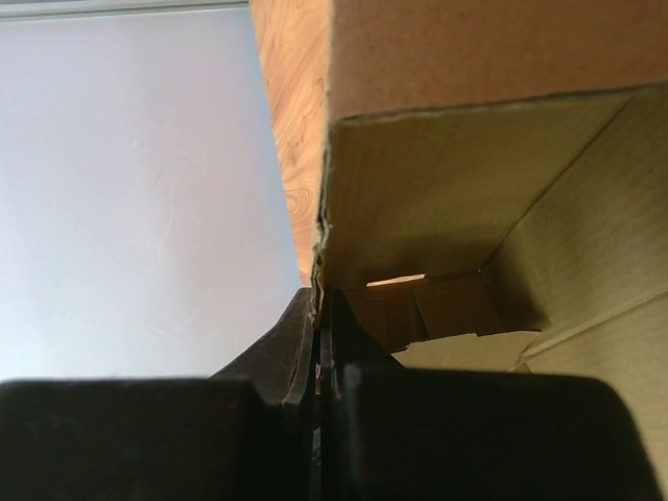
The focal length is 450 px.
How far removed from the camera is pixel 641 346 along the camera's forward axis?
15.0 cm

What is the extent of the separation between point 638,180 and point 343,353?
10.7 centimetres

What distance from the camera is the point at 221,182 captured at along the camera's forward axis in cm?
73.3

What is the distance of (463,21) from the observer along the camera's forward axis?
74 millimetres

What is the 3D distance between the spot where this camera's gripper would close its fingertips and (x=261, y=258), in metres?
0.61

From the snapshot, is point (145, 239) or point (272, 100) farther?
point (145, 239)

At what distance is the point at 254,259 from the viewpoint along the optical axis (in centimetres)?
74.9

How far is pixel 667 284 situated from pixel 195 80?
2.383ft

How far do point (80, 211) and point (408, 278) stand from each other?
2.111ft

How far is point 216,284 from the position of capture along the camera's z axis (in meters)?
0.73

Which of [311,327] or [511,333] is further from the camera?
[511,333]

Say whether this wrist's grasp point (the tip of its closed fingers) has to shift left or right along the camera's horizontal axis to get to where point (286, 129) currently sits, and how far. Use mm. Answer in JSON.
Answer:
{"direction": "left", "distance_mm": 53}

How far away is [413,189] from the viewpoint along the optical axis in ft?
0.45

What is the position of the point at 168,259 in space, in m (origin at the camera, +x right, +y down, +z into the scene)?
(-0.268, 0.014, 0.715)

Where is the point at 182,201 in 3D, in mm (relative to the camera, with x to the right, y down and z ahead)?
(-247, -79, 718)

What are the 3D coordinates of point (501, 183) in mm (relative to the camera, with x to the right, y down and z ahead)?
(55, -22, 149)

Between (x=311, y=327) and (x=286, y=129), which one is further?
(x=286, y=129)

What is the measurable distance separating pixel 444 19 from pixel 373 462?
70 mm

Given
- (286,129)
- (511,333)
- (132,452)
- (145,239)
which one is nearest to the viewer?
(132,452)

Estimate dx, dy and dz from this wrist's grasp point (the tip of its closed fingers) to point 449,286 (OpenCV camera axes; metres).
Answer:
(0.065, 0.000, 0.061)

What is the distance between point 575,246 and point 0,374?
0.79 metres

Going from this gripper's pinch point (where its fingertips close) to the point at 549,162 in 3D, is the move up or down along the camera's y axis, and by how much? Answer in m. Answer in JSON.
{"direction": "up", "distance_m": 0.045}

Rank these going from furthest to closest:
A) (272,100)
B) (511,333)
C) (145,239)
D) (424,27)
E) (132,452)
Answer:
(145,239) > (272,100) > (511,333) > (424,27) > (132,452)

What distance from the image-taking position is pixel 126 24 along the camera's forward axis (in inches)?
27.16

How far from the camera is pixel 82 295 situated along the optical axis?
2.242 ft

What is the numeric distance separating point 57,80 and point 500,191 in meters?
0.74

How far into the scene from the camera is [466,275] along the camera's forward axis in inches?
8.46
